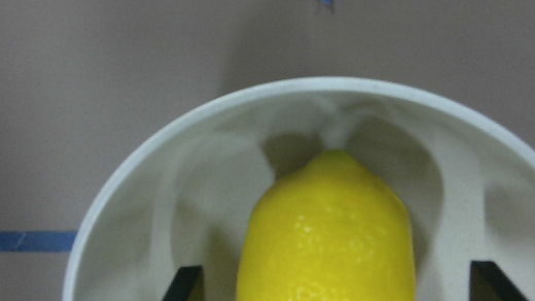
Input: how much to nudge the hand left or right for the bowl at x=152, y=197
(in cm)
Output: left 5.9 centimetres
